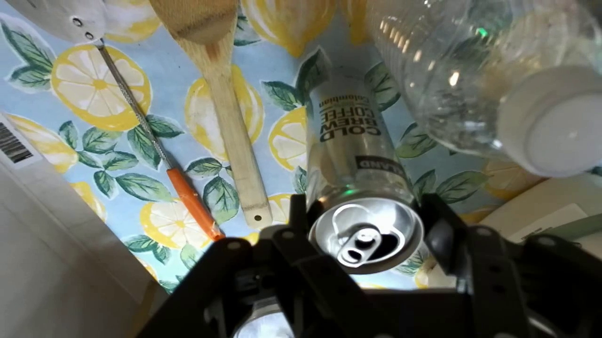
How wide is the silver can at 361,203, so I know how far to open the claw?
~4.9 cm
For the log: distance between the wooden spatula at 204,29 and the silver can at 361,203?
~18.2 cm
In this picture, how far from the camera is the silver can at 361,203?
~15.7 cm
